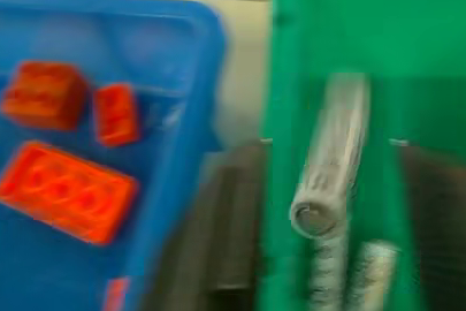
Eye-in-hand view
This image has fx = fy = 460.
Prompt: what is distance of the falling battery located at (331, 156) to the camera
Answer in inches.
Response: 7.1 in.

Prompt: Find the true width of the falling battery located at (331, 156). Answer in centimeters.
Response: 2.1 cm.

